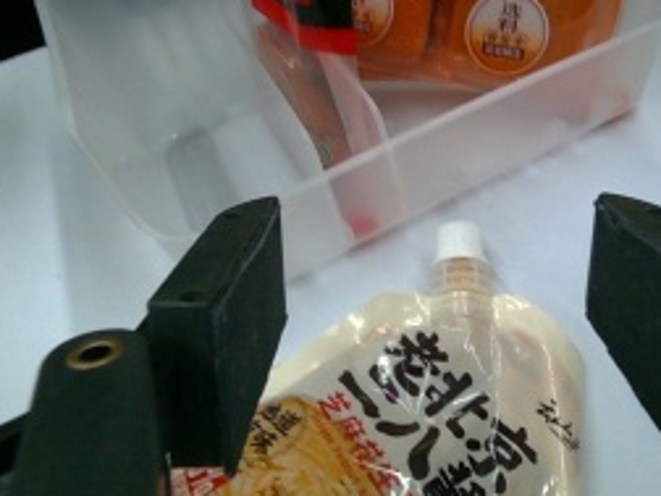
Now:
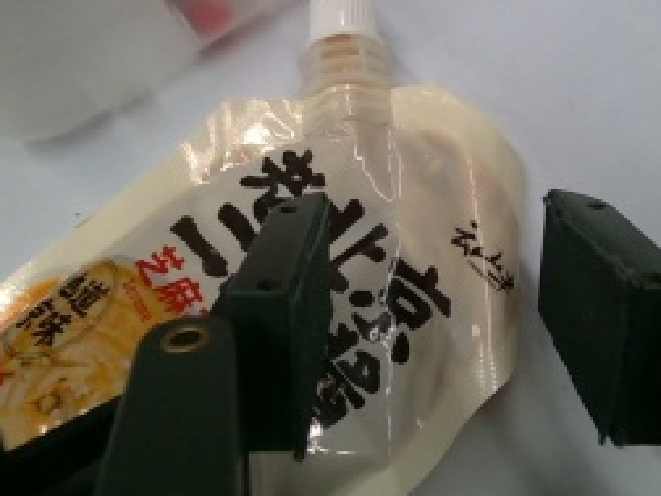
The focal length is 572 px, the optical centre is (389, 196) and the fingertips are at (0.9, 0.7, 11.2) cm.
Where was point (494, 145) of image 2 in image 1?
[565, 346]
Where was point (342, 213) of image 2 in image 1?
[458, 381]
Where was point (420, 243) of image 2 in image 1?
[513, 409]
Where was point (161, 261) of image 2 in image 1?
[335, 402]
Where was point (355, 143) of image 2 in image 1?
[467, 333]
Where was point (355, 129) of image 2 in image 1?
[468, 324]
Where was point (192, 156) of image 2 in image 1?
[351, 327]
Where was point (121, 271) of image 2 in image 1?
[308, 406]
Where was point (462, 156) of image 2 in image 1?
[543, 351]
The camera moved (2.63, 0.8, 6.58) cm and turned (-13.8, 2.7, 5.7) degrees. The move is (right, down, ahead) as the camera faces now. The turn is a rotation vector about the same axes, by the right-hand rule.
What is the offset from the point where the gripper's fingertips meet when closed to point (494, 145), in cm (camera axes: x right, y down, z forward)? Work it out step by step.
Same point in image 1: (565, 346)
Lens distortion: small
Without the rotation = (565, 346) rotated by (13.8, -2.7, -5.7) degrees = (538, 188)
Disparity in x = 538 − 494 = 44 px
Pixels from centre = 538 − 389 = 149 px
Depth = (focal length × move right − pixels from centre × move ahead) ÷ disparity = (572 × 2.63 − 149 × 6.58) ÷ 44 = (1504.36 − 980.42) ÷ 44 = 523.94 ÷ 44 = 11.9 cm
Right of the camera = (x − centre x) × depth ÷ focal length = (494 − 389) × 11.9 ÷ 572 = 2.2 cm
Down from the camera = (y − centre y) × depth ÷ focal length = (145 − 196) × 11.9 ÷ 572 = -1.1 cm
Offset = (right, down, depth) − fingertips = (2.2, -1.1, 11.9) − (0.9, 0.7, 11.2) = (1.3, -1.8, 0.7) cm
Between the fingers? maybe
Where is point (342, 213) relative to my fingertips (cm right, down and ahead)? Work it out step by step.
Same point in image 1: (458, 381)
Lens distortion: small
Without the rotation = (458, 381) rotated by (13.8, -2.7, -5.7) degrees = (439, 231)
Disparity in x = 439 − 342 = 97 px
Pixels from centre = 439 − 389 = 50 px
Depth = (focal length × move right − pixels from centre × move ahead) ÷ disparity = (572 × 2.63 − 50 × 6.58) ÷ 97 = (1504.36 − 329) ÷ 97 = 1175.36 ÷ 97 = 12.1 cm
Right of the camera = (x − centre x) × depth ÷ focal length = (342 − 389) × 12.1 ÷ 572 = -1.0 cm
Down from the camera = (y − centre y) × depth ÷ focal length = (213 − 196) × 12.1 ÷ 572 = 0.4 cm
Offset = (right, down, depth) − fingertips = (-1.0, 0.4, 12.1) − (0.9, 0.7, 11.2) = (-1.9, -0.3, 0.9) cm
Between the fingers? maybe
